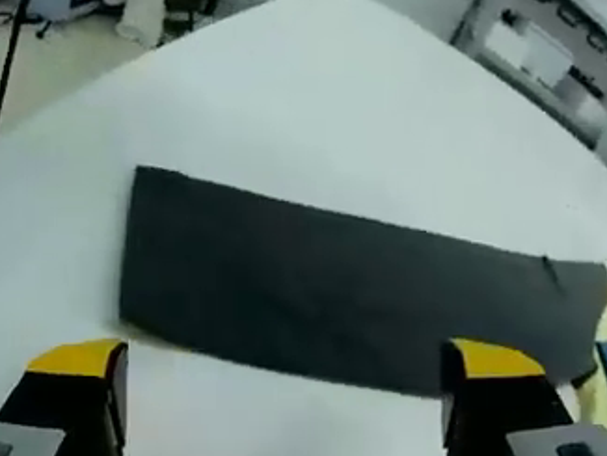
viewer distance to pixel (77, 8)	150.4 cm
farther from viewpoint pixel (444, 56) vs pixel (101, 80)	Pixel (444, 56)
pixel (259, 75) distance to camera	30.8 cm
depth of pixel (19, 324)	11.3 cm
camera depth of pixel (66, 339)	12.0 cm
